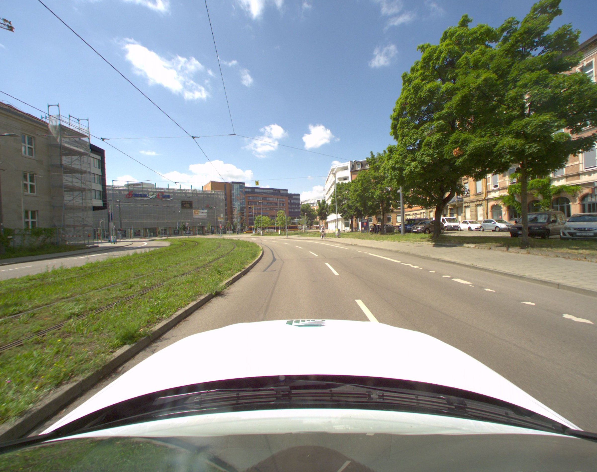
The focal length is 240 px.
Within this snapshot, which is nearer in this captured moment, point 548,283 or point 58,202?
point 548,283

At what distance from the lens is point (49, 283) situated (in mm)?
7804

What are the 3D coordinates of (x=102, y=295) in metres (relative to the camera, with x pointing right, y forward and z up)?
(-4.59, 5.78, -1.37)

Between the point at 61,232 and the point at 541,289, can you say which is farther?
the point at 61,232

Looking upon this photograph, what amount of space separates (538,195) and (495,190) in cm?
702

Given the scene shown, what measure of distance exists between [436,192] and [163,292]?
1730cm

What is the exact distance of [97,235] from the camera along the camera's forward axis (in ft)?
94.1

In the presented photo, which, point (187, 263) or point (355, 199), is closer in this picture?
point (187, 263)

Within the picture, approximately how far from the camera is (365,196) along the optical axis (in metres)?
29.0

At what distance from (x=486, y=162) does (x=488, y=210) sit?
86.9 feet

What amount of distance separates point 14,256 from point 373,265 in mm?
24333

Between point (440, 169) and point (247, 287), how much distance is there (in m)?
13.3

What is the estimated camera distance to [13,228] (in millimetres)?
21714

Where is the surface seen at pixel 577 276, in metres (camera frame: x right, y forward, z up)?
(7.33, 6.22, -1.04)

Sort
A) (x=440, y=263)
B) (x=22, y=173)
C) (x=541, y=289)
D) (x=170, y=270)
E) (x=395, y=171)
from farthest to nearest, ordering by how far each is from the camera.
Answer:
(x=22, y=173) > (x=395, y=171) > (x=440, y=263) > (x=170, y=270) > (x=541, y=289)

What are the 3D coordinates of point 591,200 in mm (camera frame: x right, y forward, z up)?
(26545, 21179, 3170)

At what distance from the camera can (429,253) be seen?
12674 mm

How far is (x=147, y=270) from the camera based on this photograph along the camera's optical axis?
935 centimetres

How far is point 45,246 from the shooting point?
20.9 meters

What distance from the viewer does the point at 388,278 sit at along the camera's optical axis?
24.2 ft

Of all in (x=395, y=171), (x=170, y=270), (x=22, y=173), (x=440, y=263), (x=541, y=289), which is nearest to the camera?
(x=541, y=289)

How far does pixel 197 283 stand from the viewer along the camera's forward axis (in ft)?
21.0

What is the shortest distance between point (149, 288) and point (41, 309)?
1.87 m
